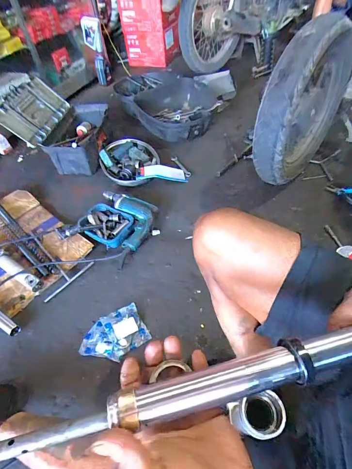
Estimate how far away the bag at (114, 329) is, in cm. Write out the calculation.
Edges: (79, 353), (138, 311)
Physical size ~ 19.5 cm
Apparent size = sqrt((138 - 79)**2 + (353 - 311)**2) = 72 px
Focal length ~ 270 px
Depth = focal length * physical size / apparent size = 270 * 19.5 / 72 = 73.1 cm
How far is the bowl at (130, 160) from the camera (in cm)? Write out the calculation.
Edges: (99, 162), (160, 162)
Physical size ~ 27.1 cm
Apparent size = 160 - 99 = 61 px
Depth = focal length * physical size / apparent size = 270 * 27.1 / 61 = 120.0 cm
